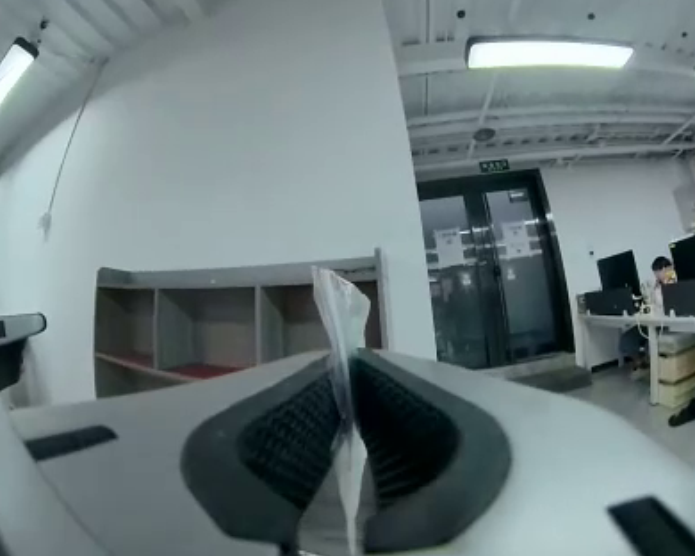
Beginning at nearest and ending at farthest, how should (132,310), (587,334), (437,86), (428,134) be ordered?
1. (132,310)
2. (437,86)
3. (428,134)
4. (587,334)

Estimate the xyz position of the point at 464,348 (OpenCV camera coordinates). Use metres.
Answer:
(1.400, 0.893, 3.152)

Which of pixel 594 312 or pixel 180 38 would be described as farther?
pixel 594 312

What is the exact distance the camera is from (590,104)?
1785mm

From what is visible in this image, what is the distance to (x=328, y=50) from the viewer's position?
738 millimetres

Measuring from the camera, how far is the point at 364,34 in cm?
71.6

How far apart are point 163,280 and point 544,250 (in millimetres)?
3813

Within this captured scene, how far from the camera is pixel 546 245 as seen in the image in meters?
2.969

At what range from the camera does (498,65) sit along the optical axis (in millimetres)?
1127

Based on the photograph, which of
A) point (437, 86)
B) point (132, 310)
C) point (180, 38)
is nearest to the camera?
point (132, 310)

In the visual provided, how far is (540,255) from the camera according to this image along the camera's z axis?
298.2 cm

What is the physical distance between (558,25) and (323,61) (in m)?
1.954

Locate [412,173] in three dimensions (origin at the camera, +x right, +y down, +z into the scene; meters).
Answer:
(0.168, -0.263, 0.638)

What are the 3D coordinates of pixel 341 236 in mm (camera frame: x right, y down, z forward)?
(-16, -104, 665)

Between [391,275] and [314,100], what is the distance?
23.47 inches

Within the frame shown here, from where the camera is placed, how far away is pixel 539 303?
297.3 centimetres

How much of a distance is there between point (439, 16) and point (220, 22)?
4.520ft

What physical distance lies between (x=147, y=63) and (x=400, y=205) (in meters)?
1.708

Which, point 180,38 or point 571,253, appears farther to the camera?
point 571,253

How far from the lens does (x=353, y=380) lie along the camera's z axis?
11.3cm

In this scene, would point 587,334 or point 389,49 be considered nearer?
point 389,49

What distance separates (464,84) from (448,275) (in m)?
2.191

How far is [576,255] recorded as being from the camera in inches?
109.77
